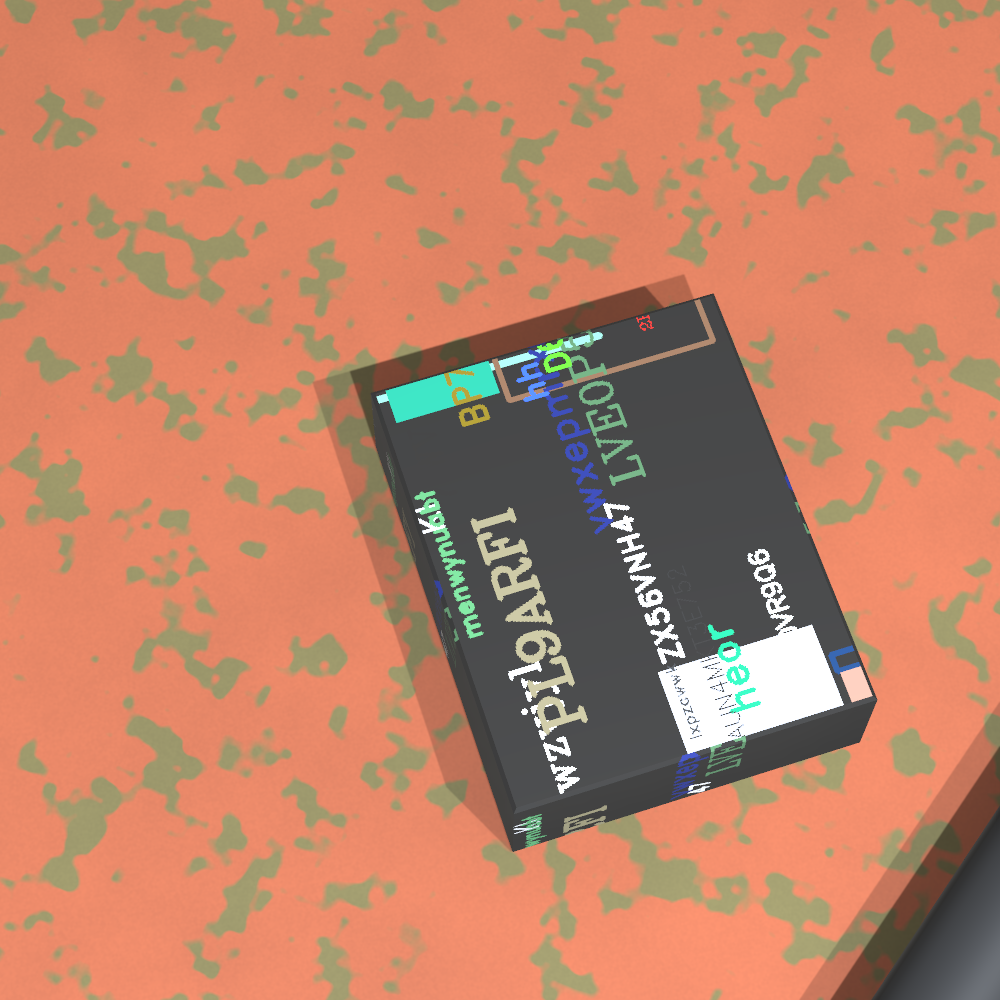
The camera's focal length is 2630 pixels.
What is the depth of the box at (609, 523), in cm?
51.9
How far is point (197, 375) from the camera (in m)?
0.551
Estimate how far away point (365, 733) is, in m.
0.520
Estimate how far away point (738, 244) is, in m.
0.564
